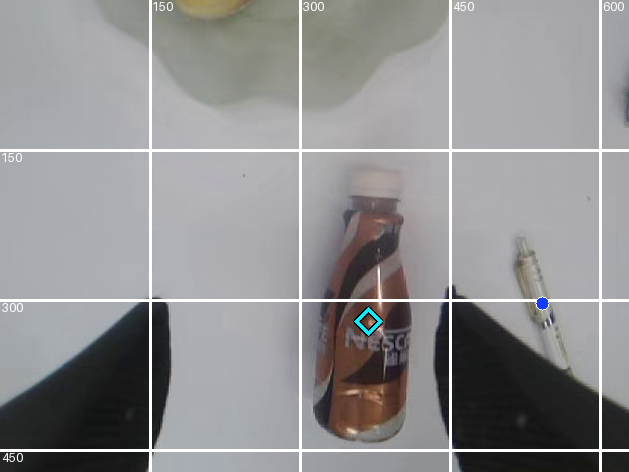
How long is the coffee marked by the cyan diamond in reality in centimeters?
15.9 cm

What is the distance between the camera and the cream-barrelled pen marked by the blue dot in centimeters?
35.9 cm

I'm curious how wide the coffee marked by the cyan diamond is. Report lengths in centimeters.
5.3 cm

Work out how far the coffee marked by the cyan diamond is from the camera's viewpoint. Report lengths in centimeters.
31.0 cm

